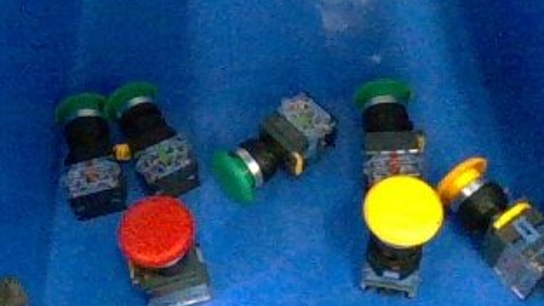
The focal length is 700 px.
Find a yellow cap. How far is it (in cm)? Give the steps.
Pixel: (402, 209)
Opposite edges: (364, 211), (442, 211)
Size in pixels = 442 − 364 = 78 px
True size ≈ 4.0 cm
Depth = focal length × true size / size in pixels = 700 × 4.0 / 78 = 35.9 cm
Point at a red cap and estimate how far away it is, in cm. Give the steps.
Pixel: (159, 226)
Opposite edges: (119, 232), (193, 232)
Size in pixels = 193 − 119 = 74 px
True size ≈ 4.0 cm
Depth = focal length × true size / size in pixels = 700 × 4.0 / 74 = 37.8 cm
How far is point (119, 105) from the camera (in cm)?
47.3
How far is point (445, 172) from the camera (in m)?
0.438
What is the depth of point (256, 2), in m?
0.555
